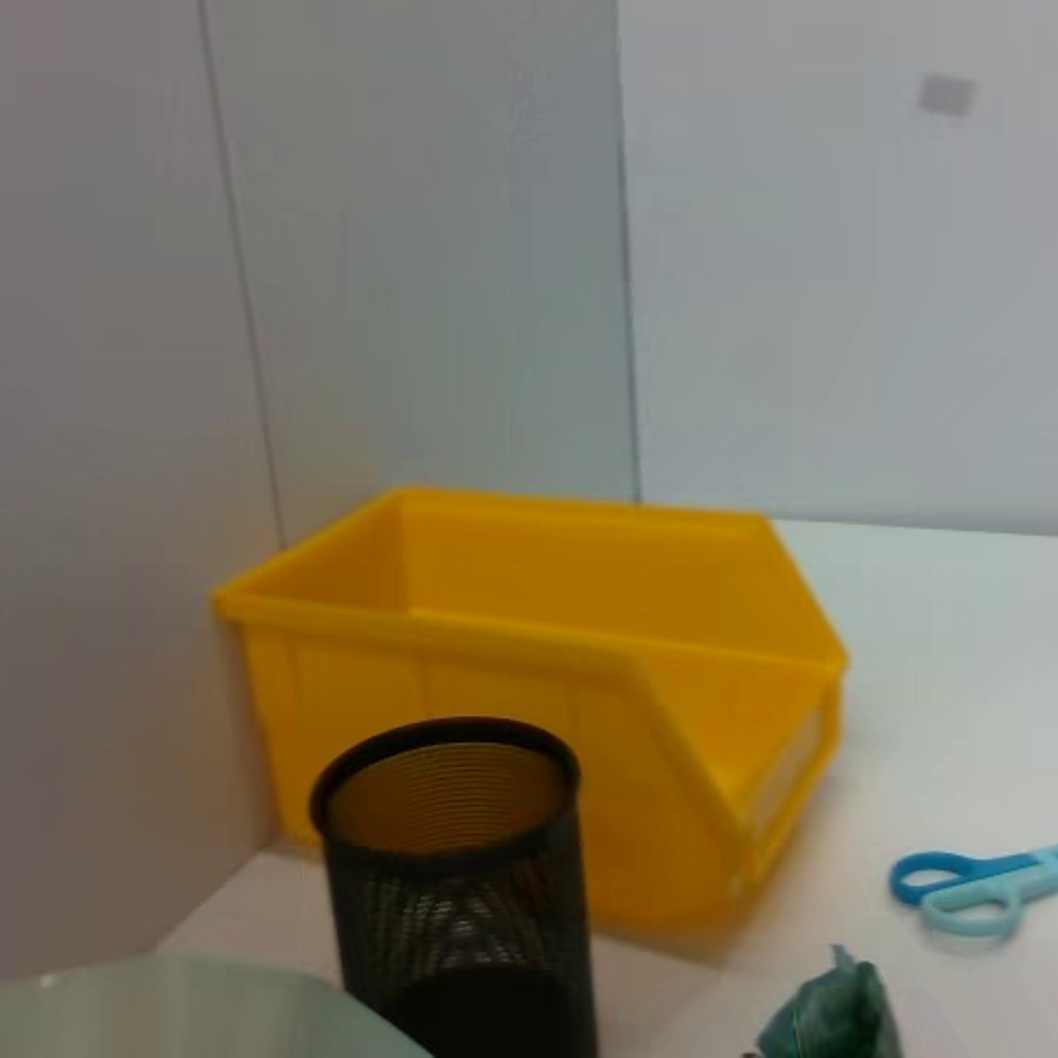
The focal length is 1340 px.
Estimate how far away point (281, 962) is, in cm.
49.9
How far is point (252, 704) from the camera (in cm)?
55.6
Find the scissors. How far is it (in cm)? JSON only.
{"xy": [1010, 880], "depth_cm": 48.8}
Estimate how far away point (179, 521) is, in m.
0.506
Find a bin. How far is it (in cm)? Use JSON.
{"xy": [664, 638], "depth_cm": 58.6}
